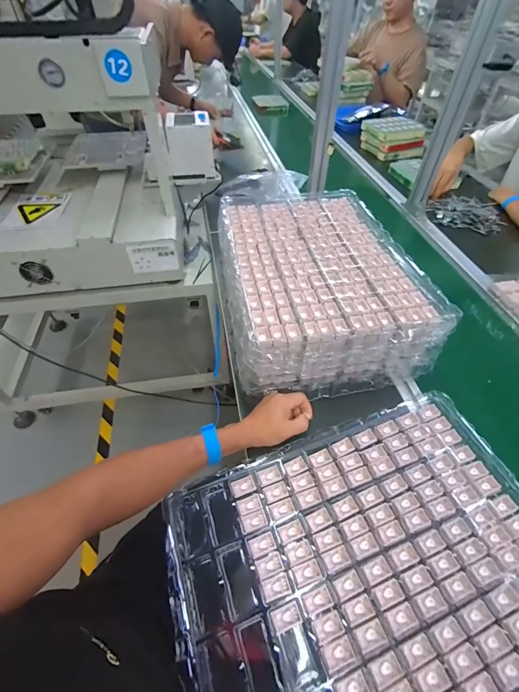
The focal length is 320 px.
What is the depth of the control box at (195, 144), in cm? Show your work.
Edges: (187, 112), (196, 183)
Physical size ≈ 21.9 cm
Apparent size = sqrt((196 - 187)^2 + (183 - 112)^2) = 72 px
Depth = focal length * physical size / apparent size = 320 * 21.9 / 72 = 97.3 cm
